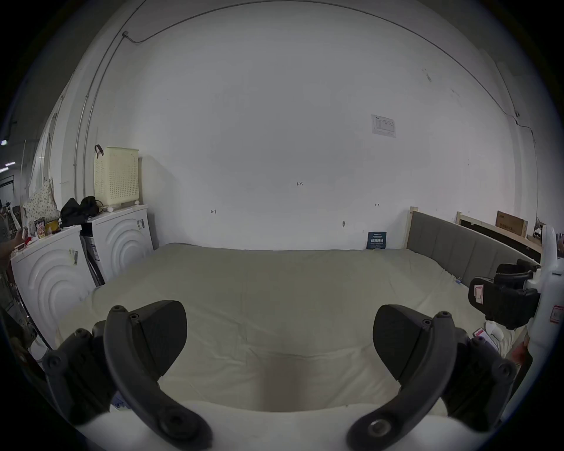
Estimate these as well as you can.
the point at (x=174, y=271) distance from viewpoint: 0.774 metres.
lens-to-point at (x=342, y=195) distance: 1.135 metres.
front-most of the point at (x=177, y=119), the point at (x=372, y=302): The point at (x=372, y=302).
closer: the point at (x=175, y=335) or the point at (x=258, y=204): The point at (x=175, y=335).
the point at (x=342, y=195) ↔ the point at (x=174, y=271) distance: 1.191 metres.
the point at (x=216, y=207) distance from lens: 1.179 metres.
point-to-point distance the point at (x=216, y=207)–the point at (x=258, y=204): 0.326 metres.
